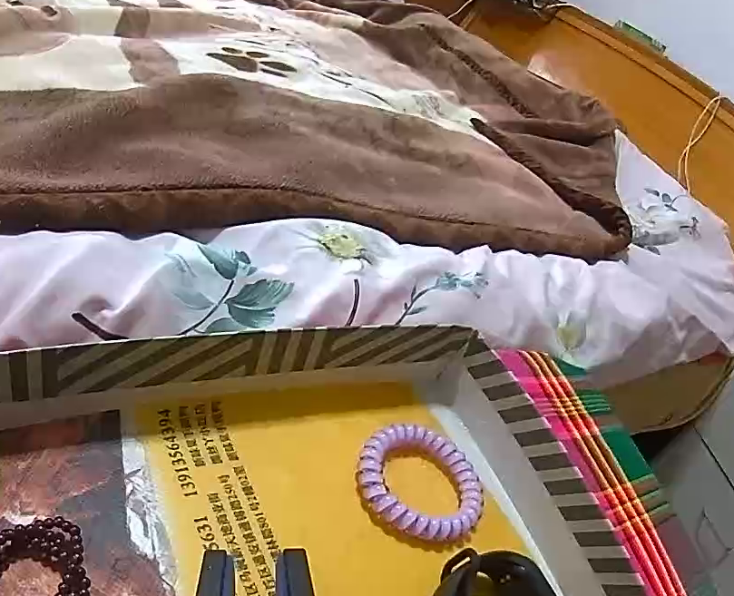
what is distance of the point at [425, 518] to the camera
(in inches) I'd say 7.3 in.
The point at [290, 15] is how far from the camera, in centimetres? 135.3 cm from the camera.
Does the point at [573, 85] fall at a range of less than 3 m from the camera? Yep.
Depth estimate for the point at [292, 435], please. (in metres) 0.201 m.
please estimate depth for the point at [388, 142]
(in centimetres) The point at [388, 142] sits about 71.6 cm away.
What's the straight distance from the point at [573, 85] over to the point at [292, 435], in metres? About 1.686 m apart.
